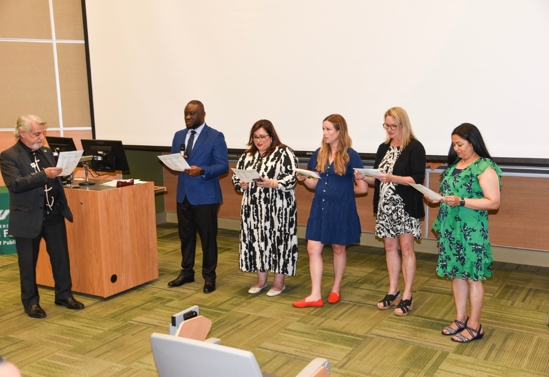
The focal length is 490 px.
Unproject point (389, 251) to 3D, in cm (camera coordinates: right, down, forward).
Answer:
(88, 48, 375)

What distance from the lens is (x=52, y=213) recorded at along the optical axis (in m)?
3.86

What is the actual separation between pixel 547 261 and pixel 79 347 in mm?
4428

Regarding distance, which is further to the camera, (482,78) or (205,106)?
(205,106)

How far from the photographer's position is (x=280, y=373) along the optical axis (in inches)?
114

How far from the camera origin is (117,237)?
13.8 feet

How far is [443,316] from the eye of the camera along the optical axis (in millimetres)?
3723

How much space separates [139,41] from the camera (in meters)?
5.63

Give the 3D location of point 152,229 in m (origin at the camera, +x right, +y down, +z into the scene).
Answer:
(-1.14, 0.39, 4.57)

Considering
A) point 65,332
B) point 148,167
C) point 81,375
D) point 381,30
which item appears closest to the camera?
point 81,375

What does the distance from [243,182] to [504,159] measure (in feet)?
6.90

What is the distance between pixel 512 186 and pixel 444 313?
1980 millimetres

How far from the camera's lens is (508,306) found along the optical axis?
3.93m

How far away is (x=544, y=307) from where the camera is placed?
12.8 feet

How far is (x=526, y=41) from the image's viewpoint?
3654 mm

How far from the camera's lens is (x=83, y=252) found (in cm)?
420

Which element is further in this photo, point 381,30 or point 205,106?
point 205,106

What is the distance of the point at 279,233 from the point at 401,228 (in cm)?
100

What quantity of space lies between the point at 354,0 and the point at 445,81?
108cm

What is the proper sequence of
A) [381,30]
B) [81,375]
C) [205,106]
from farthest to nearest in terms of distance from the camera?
[205,106] > [381,30] > [81,375]

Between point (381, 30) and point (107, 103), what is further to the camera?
point (107, 103)

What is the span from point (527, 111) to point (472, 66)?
21.6 inches

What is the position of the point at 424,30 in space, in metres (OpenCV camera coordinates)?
(1.23, -1.30, 4.02)
